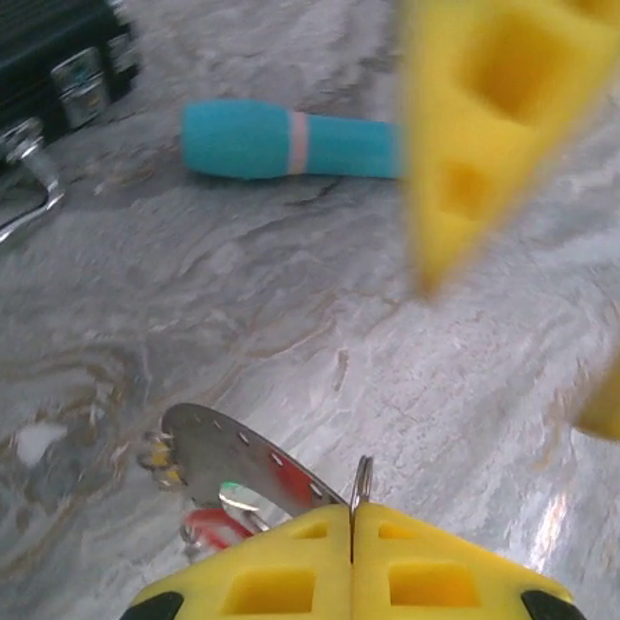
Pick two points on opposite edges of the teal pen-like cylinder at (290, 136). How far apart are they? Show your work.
Actual size ≈ 3.6 cm
Edges: (290, 111), (290, 174)
Apparent size = 174 - 111 = 63 px
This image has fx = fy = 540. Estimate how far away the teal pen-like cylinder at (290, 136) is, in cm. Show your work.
Depth = focal length × actual size / apparent size = 540 × 3.6 / 63 = 30.9 cm
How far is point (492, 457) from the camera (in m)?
0.280
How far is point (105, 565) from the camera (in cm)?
22.9
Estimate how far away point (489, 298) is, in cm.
32.6
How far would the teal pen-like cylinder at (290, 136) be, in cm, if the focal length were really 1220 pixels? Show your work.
Depth = focal length × actual size / apparent size = 1220 × 3.6 / 63 = 69.7 cm
